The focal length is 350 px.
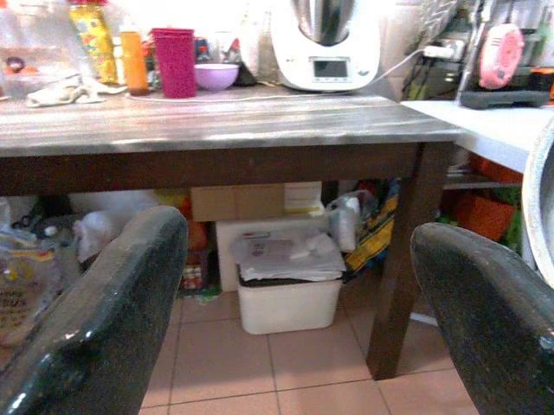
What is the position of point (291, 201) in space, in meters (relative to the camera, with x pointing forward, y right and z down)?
(1.150, 0.038, -0.021)

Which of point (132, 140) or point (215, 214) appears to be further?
point (215, 214)

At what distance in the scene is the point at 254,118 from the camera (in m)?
0.677

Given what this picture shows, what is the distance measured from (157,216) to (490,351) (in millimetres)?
79

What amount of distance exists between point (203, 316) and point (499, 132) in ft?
3.037

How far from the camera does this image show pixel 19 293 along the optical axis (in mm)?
957

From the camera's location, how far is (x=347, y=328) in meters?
1.079

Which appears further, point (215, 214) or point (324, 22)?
point (215, 214)

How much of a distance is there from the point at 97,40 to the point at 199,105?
16.86 inches

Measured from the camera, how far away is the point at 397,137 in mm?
592

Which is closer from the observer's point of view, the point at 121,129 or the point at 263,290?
the point at 121,129

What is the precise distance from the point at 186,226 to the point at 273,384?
0.949 meters

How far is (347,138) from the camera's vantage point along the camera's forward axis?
58.0cm

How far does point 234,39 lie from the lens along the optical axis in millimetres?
1029

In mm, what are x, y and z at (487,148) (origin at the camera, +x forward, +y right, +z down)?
(600, 357, -102)

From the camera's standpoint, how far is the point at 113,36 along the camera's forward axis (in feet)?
3.360

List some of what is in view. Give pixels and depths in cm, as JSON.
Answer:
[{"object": "white bin", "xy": [286, 286], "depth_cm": 96.5}]

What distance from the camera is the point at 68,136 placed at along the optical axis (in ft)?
1.799
